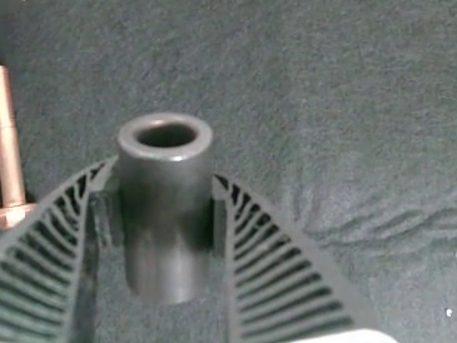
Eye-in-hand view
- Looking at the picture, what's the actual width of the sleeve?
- 0.021 m
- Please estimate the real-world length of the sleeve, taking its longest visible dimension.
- 0.043 m
